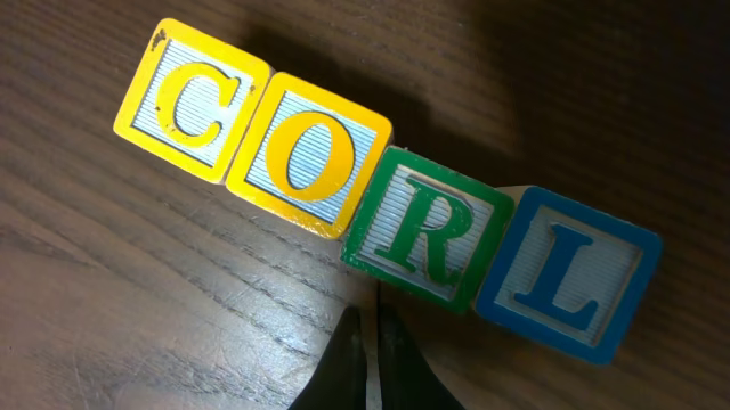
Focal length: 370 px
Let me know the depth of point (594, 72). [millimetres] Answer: 102
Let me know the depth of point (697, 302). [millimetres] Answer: 101
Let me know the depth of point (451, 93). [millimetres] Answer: 105
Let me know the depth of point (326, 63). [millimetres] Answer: 108
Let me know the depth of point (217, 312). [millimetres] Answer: 113
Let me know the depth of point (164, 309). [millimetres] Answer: 115
